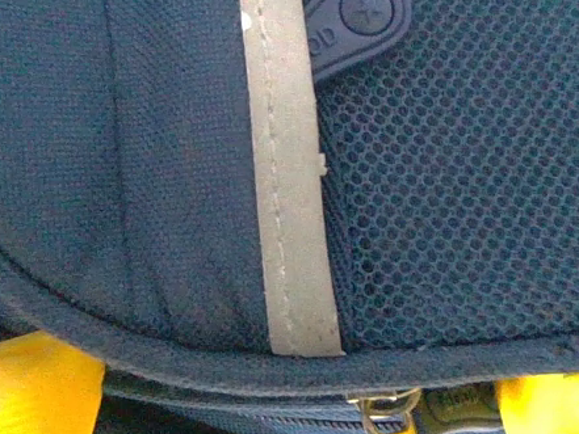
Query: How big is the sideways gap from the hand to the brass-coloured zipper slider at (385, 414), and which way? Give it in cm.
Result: Taken left-right from the claw, the brass-coloured zipper slider at (385, 414) is located 1.6 cm right.
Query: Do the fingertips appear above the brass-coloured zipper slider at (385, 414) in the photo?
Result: Yes.
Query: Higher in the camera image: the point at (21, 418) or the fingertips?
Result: The fingertips are higher in the camera image.
